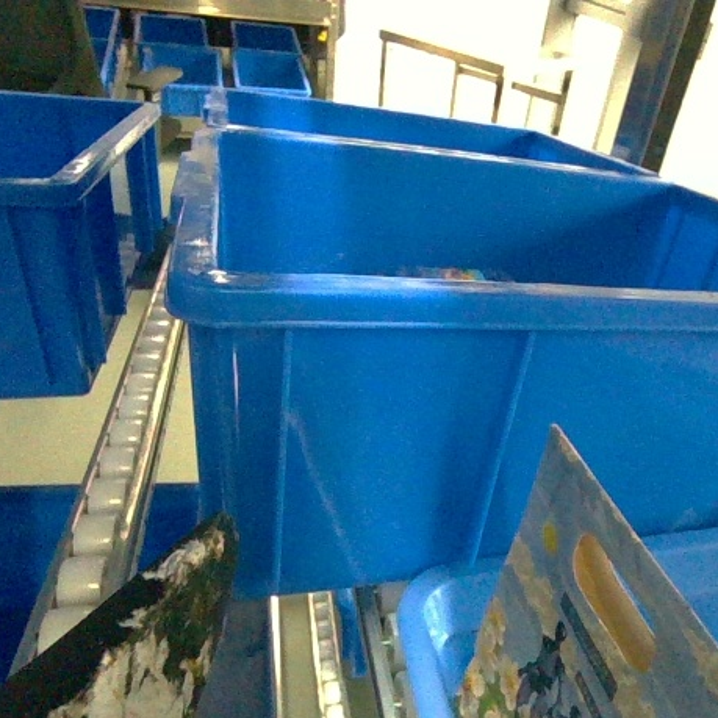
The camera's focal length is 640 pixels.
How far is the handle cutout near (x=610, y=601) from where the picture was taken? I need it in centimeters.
18.2 cm from the camera.
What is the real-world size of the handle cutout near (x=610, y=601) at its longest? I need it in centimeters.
I'd guess 4.1 cm.
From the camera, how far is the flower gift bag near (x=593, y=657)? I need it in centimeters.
Roughly 18.9 cm.
